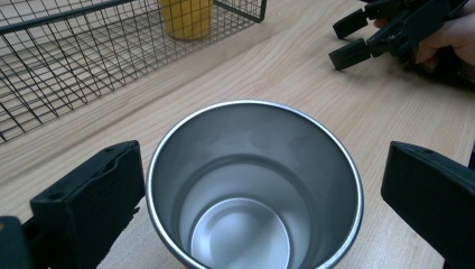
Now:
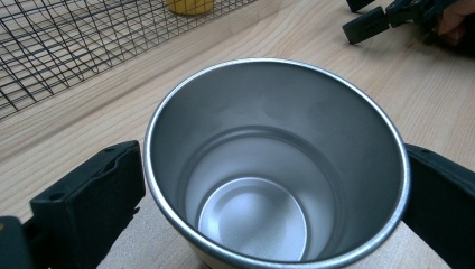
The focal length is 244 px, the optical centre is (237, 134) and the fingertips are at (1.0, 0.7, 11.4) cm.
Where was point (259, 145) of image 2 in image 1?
[246, 171]
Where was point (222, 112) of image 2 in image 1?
[213, 143]
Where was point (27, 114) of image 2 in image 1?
[33, 136]
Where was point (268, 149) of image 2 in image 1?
[254, 174]
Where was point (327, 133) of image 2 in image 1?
[304, 164]
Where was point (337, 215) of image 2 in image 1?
[313, 235]
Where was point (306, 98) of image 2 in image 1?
[285, 133]
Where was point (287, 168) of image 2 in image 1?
[272, 191]
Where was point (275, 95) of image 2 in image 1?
[260, 129]
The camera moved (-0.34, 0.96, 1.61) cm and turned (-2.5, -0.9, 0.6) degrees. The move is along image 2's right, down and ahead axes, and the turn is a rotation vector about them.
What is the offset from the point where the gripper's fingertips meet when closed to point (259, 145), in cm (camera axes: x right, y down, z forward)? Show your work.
In image 1: (246, 171)
Lens distortion: small
Without the rotation = (246, 171) rotated by (2.5, 0.9, -0.6) degrees = (250, 160)
Shift in y = 160 - 145 = 15 px
Pixels from centre = 160 - 134 = 26 px
Depth = (focal length × move down - pixels from centre × move ahead) / shift = (244 × 0.96 - 26 × 1.61) / 15 = (234.24 - 41.86) / 15 = 192.38 / 15 = 12.8 cm
Right of the camera = (x - centre x) × depth / focal length = (259 - 237) × 12.8 / 244 = 1.2 cm
Down from the camera = (y - centre y) × depth / focal length = (145 - 134) × 12.8 / 244 = 0.6 cm
Offset = (right, down, depth) - fingertips = (1.2, 0.6, 12.8) - (1.0, 0.7, 11.4) = (0.2, -0.1, 1.4) cm
Would closing now pinch that exact spot? maybe
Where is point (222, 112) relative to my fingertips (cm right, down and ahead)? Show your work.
In image 1: (213, 143)
Lens distortion: small
Without the rotation = (213, 143) rotated by (2.5, 0.9, -0.6) degrees = (217, 133)
Shift in y = 133 - 112 = 21 px
Pixels from centre = 133 - 134 = -1 px
Depth = (focal length × move down - pixels from centre × move ahead) / shift = (244 × 0.96 - (-1) × 1.61) / 21 = (234.24 - (-1.61)) / 21 = 235.85 / 21 = 11.2 cm
Right of the camera = (x - centre x) × depth / focal length = (222 - 237) × 11.2 / 244 = -0.7 cm
Down from the camera = (y - centre y) × depth / focal length = (112 - 134) × 11.2 / 244 = -1.0 cm
Offset = (right, down, depth) - fingertips = (-0.7, -1.0, 11.2) - (1.0, 0.7, 11.4) = (-1.7, -1.7, -0.2) cm
Would closing now pinch that exact spot? maybe
